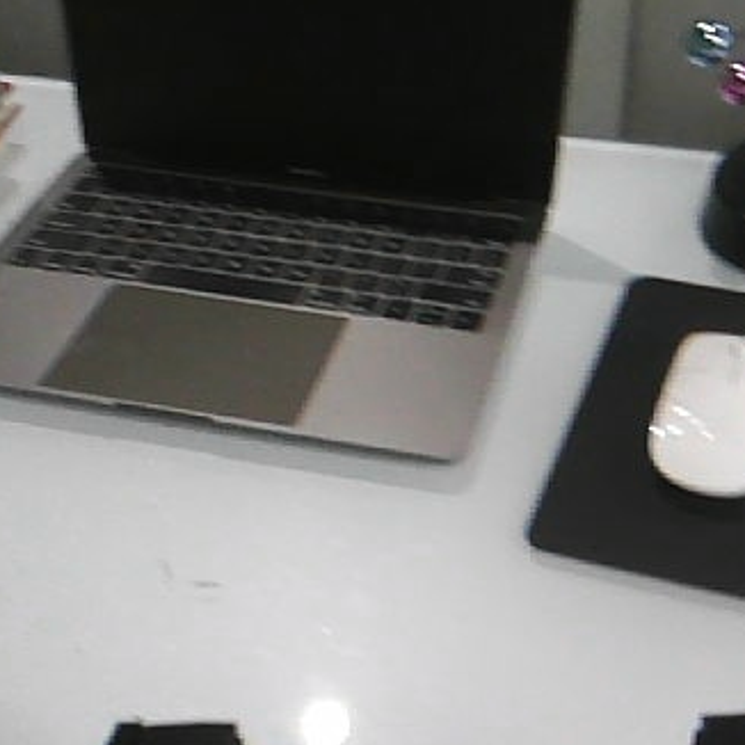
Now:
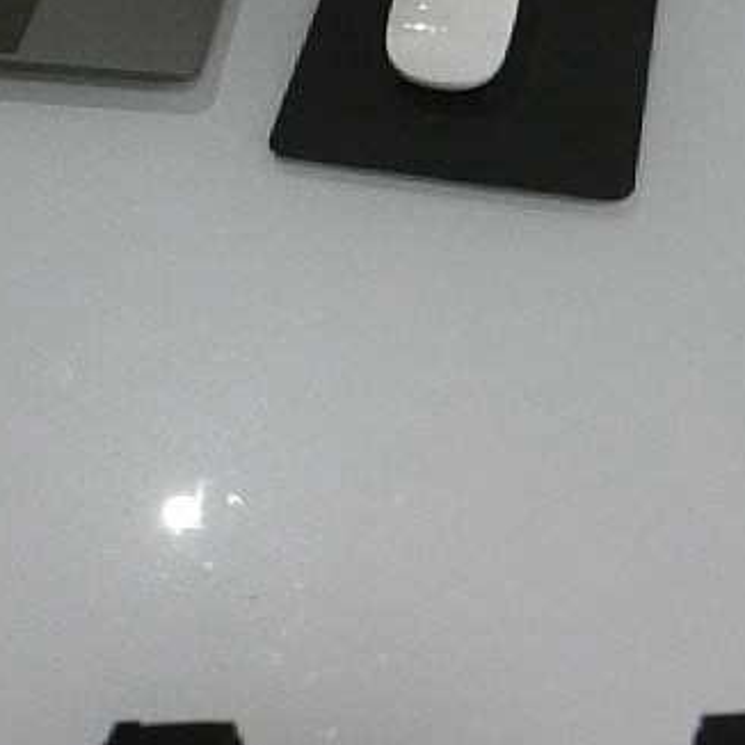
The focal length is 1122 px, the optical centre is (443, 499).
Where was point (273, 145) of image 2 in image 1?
[529, 535]
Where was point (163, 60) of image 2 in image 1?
[428, 442]
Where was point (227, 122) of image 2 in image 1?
[486, 508]
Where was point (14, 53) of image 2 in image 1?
[294, 425]
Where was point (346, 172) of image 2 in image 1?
[600, 572]
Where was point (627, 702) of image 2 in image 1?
out of view
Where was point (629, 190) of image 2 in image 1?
out of view
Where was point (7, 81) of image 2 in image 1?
[283, 449]
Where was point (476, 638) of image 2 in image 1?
out of view
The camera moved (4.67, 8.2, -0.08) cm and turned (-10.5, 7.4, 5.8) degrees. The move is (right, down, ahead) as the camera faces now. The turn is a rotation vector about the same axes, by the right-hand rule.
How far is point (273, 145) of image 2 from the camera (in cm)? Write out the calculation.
Match in image 1: (529, 535)
Lens distortion: small
Corrected for the turn = (529, 535) rotated by (10.5, -7.4, -5.8) degrees = (377, 327)
Shift in y = 327 - 145 = 182 px
Pixels from centre = 327 - 499 = -172 px
Depth = (focal length * move down - pixels from centre * move ahead) / shift = (1122 * 8.2 - (-172) * (-0.08)) / 182 = (9200.4 - 13.76) / 182 = 9186.64 / 182 = 50.5 cm
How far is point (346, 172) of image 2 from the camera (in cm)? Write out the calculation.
Match in image 1: (600, 572)
Lens distortion: small
Corrected for the turn = (600, 572) rotated by (10.5, -7.4, -5.8) degrees = (451, 357)
Shift in y = 357 - 172 = 185 px
Pixels from centre = 357 - 499 = -142 px
Depth = (focal length * move down - pixels from centre * move ahead) / shift = (1122 * 8.2 - (-142) * (-0.08)) / 185 = (9200.4 - 11.36) / 185 = 9189.04 / 185 = 49.7 cm
